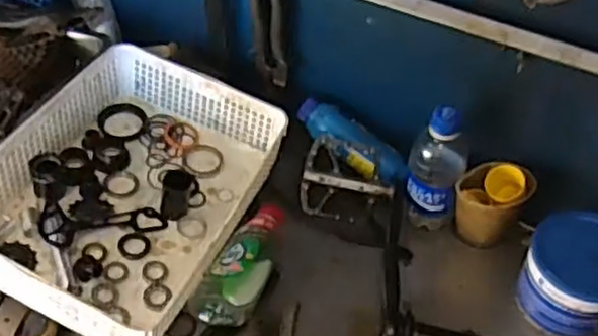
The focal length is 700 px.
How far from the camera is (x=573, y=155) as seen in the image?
72.7 centimetres

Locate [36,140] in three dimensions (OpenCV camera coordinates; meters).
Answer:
(-0.288, -0.031, 0.761)

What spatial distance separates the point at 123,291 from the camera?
0.718m

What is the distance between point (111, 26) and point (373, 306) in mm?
500

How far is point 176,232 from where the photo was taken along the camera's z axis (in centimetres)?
77.7

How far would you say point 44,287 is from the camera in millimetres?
657

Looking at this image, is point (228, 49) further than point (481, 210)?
Yes

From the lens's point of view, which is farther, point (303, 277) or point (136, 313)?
point (303, 277)

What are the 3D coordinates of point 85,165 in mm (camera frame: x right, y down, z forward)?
(-245, -3, 795)

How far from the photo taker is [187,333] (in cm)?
72.2

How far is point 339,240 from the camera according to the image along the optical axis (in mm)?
809

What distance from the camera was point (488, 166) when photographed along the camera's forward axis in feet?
2.476

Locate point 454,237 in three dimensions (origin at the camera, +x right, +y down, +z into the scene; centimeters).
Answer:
(18.3, 8.1, 82.2)

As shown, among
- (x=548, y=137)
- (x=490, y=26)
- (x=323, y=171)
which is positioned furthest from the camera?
(x=323, y=171)

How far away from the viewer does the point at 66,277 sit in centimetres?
70.1

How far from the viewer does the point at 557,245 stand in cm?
68.4

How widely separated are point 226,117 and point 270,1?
0.538 feet

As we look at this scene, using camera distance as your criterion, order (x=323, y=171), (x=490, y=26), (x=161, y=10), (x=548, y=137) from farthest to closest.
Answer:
(x=161, y=10) → (x=323, y=171) → (x=548, y=137) → (x=490, y=26)

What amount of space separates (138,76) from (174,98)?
0.053 m

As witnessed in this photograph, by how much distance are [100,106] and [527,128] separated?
0.505 m

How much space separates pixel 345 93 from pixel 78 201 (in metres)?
0.332

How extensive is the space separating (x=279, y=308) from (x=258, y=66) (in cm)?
30.0
